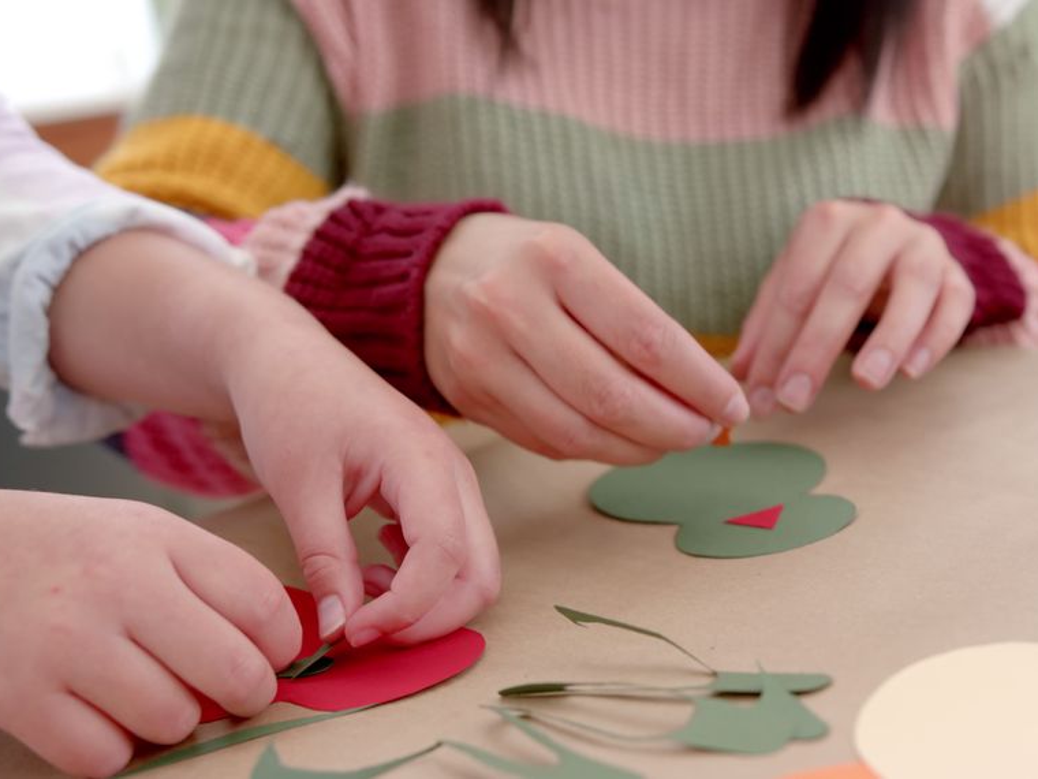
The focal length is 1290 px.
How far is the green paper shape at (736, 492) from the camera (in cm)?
52.6
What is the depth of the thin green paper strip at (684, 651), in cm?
42.2
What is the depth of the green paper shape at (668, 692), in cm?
36.9
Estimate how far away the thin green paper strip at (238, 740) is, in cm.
36.4
